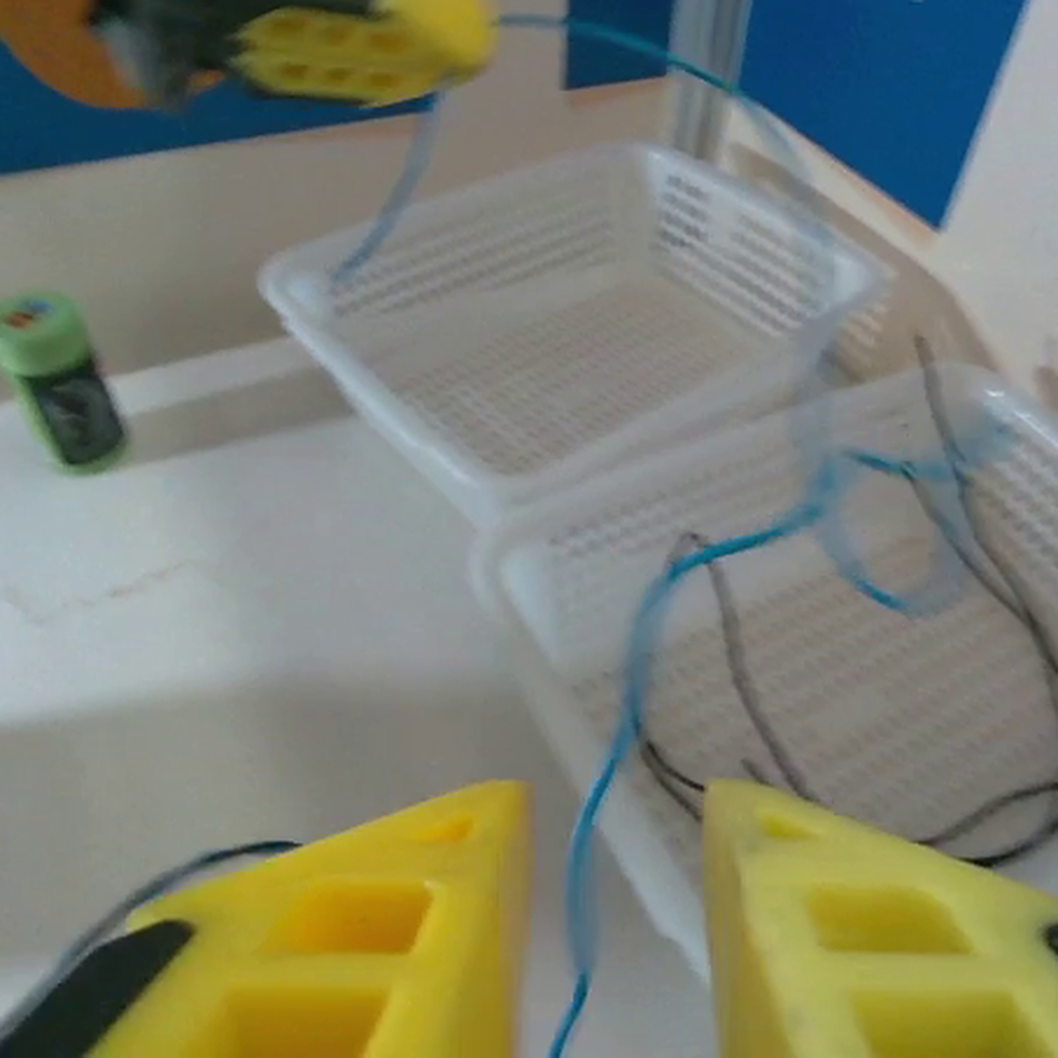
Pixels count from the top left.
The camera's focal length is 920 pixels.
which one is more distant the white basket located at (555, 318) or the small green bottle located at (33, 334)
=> the white basket
